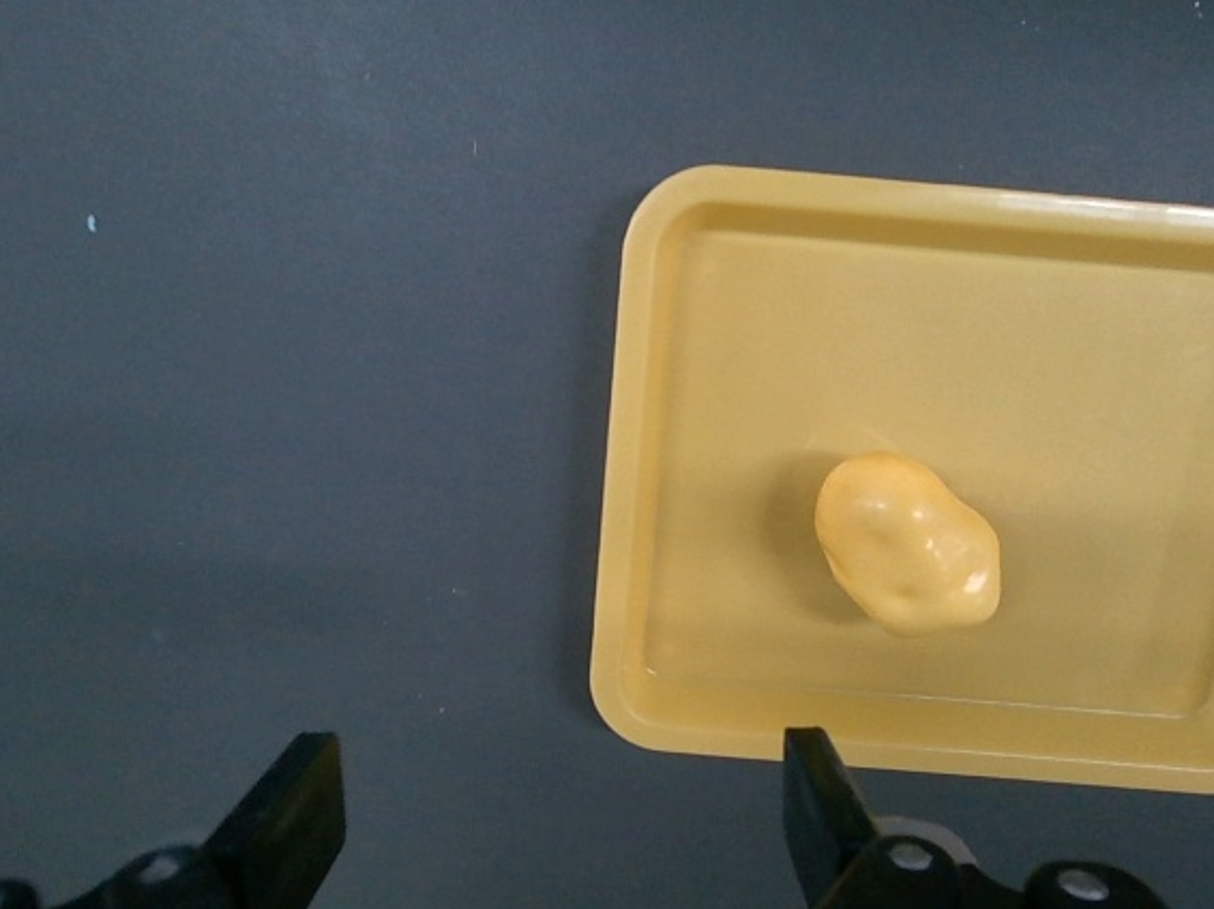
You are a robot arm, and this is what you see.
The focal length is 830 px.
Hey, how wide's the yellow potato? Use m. 0.060 m
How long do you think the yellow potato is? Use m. 0.088 m
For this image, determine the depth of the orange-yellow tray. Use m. 0.372 m
